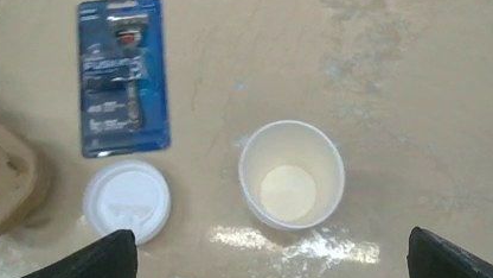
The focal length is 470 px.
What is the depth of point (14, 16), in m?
0.57
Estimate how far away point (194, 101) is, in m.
0.55
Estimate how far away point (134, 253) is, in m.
0.15
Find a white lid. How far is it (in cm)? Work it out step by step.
Location: (128, 194)
Edges: (87, 188), (168, 210)
Size in pixels = √((168 - 87)² + (210 - 188)²) = 84 px
Actual size ≈ 9.3 cm
Depth = focal length × actual size / size in pixels = 470 × 9.3 / 84 = 52.0 cm
